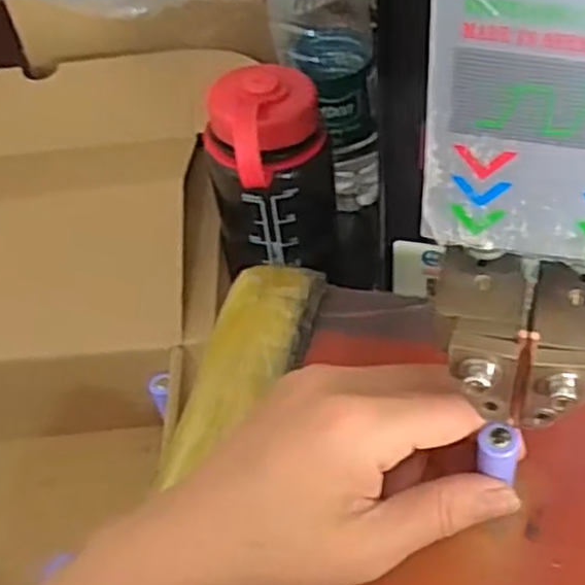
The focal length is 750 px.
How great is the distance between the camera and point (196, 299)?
435 millimetres

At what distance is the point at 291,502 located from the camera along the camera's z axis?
0.762 feet

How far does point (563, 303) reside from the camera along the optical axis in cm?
22.0

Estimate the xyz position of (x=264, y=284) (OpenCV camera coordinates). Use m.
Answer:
(-0.011, -0.003, 0.362)

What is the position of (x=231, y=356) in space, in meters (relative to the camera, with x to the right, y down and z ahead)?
(-0.024, 0.028, 0.340)

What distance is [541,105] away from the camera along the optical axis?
6.91 inches

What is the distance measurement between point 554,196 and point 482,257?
46mm

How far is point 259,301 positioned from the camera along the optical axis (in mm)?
357

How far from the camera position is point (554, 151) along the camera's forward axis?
18.3 cm

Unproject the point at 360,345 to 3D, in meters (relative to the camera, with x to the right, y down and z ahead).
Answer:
(0.034, 0.026, 0.360)

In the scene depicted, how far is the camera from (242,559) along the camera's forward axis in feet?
0.763

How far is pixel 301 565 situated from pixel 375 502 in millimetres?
33

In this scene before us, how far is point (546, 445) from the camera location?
0.960 feet

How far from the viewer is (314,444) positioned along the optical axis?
236mm
